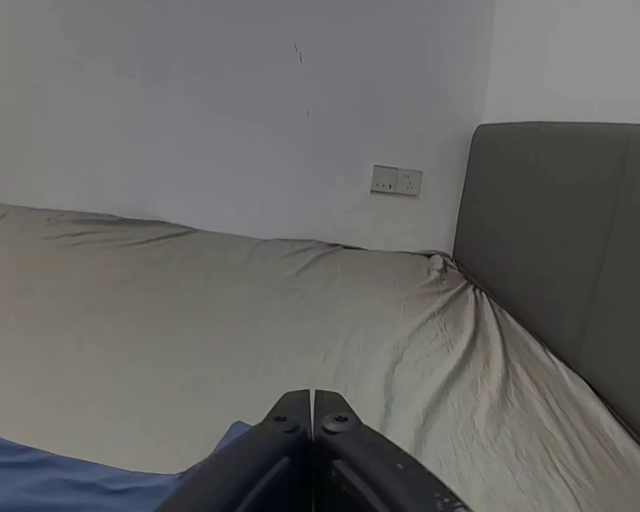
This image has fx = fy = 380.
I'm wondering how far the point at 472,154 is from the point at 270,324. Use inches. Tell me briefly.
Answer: The point at 270,324 and the point at 472,154 sit about 35.1 in from each other.
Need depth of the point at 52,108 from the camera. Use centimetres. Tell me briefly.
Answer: The depth of the point at 52,108 is 113.6 cm.
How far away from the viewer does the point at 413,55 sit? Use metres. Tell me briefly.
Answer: From the viewpoint of this photo, the point at 413,55 is 1.155 m away.
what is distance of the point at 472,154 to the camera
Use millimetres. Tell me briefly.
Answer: In this image, the depth of the point at 472,154 is roughly 1188 mm.
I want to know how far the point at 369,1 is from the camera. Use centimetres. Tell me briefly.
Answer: Seen from the camera, the point at 369,1 lies at a depth of 109.0 cm.
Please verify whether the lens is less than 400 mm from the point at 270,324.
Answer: no
